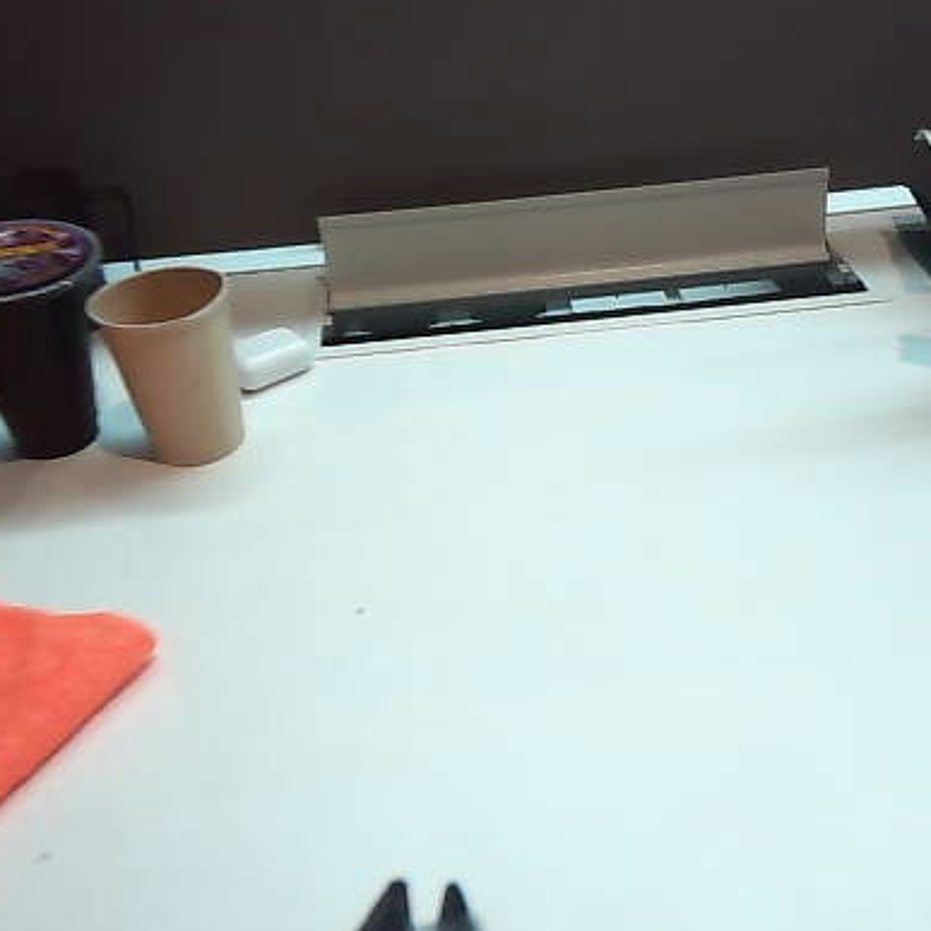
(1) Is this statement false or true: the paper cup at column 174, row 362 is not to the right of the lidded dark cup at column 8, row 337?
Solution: false
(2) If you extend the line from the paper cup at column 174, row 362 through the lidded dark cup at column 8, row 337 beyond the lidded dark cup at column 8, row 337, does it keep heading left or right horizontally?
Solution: left
